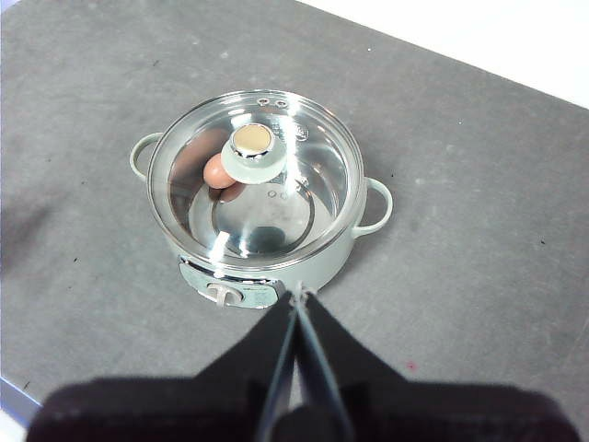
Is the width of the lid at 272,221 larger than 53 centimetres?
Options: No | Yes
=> No
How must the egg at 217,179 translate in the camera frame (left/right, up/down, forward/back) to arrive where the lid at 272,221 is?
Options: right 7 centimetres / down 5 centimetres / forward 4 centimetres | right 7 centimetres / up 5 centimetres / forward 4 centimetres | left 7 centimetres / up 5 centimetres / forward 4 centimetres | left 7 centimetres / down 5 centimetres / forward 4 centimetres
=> right 7 centimetres / down 5 centimetres / forward 4 centimetres
